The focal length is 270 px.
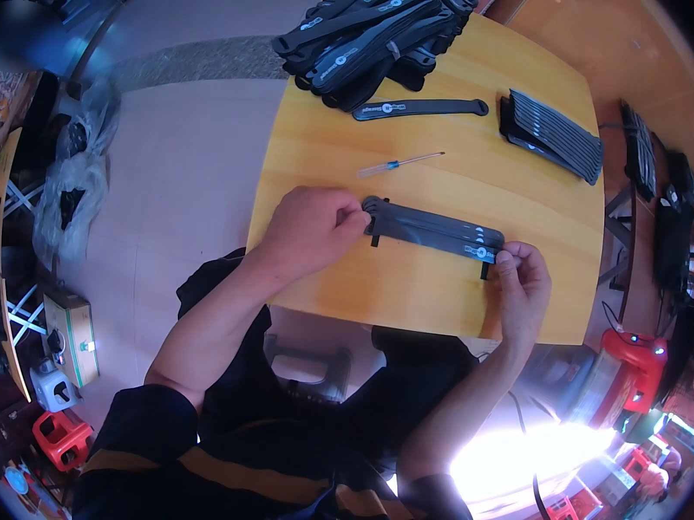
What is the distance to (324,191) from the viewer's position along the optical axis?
0.252 m

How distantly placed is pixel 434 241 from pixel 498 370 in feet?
0.602

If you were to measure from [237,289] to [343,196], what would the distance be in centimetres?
14.4

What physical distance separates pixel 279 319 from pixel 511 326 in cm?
70.4

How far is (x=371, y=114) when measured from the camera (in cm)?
30.7

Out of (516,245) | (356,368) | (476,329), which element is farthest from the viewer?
(356,368)

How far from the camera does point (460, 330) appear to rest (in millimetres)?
338

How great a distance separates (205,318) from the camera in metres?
0.255

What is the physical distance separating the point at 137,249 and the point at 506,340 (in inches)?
45.47

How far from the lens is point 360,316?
0.344 m

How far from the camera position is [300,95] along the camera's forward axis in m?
0.308

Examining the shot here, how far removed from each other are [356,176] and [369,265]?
0.360 feet

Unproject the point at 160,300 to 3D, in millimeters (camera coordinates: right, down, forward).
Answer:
(-688, 149, 809)

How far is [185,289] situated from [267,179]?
19.8cm

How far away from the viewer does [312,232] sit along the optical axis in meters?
0.241

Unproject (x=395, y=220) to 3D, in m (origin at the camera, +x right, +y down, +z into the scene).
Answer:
(0.059, -0.049, 0.322)

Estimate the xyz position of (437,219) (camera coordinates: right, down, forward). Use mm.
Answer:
(114, -51, 323)

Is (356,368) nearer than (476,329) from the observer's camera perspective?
No

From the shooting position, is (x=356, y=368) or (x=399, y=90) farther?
(x=356, y=368)

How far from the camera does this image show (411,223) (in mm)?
322

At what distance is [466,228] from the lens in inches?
12.75

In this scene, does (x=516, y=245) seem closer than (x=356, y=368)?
Yes

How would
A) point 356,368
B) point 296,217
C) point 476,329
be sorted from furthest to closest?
point 356,368, point 476,329, point 296,217
